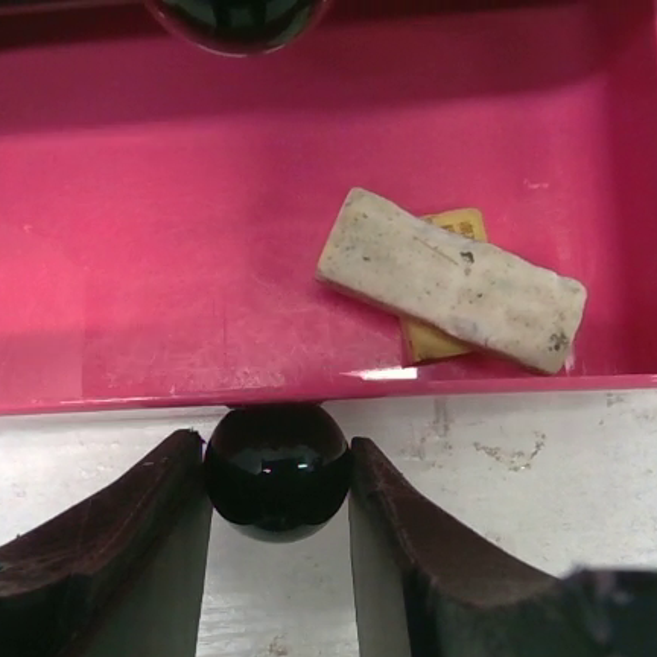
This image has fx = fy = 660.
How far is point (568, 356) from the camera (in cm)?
16.1
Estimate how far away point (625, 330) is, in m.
0.16
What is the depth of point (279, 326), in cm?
16.9
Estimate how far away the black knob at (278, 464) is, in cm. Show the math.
True size ≈ 2.8 cm
Opposite edges: (278, 406), (278, 540)
Size in the image = 540 − 406 = 134 px
Depth = focal length × true size ÷ size in the image = 660 × 2.8 ÷ 134 = 13.8 cm
